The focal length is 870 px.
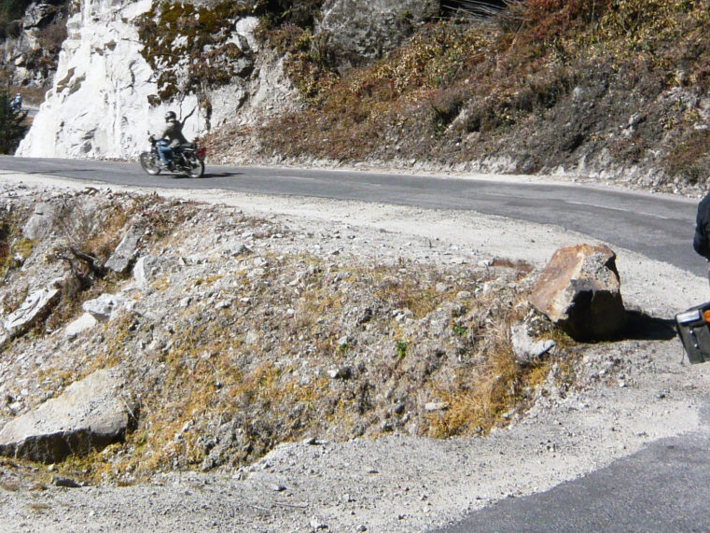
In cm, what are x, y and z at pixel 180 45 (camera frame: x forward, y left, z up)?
(2749, 572, 725)

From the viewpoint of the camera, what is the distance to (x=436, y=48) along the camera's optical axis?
78.5ft

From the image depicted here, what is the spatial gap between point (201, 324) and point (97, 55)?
952 inches

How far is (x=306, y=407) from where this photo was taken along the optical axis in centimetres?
674

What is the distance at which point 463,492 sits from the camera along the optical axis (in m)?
4.92

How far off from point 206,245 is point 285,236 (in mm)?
928

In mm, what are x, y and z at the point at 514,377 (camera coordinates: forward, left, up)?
(6689, -1180, -806)

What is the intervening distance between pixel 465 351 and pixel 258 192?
860 centimetres

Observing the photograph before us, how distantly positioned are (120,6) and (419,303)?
2500 centimetres

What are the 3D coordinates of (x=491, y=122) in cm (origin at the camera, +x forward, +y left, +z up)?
(1997, -313, 335)

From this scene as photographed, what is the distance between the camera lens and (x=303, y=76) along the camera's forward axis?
25784mm

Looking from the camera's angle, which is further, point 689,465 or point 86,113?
point 86,113

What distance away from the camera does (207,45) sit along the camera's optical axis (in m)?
27.3

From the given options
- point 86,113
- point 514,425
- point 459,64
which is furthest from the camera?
point 86,113

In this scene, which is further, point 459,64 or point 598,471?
point 459,64

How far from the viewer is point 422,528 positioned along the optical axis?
4.45m

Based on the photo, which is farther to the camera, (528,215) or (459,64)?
(459,64)

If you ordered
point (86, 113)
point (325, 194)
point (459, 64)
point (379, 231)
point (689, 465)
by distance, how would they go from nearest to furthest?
point (689, 465), point (379, 231), point (325, 194), point (459, 64), point (86, 113)

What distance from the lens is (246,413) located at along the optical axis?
6.76 meters

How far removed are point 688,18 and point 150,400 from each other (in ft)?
50.0

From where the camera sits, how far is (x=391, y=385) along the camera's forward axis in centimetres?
680

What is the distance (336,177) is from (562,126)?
16.1 feet

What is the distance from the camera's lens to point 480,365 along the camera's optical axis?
22.6ft
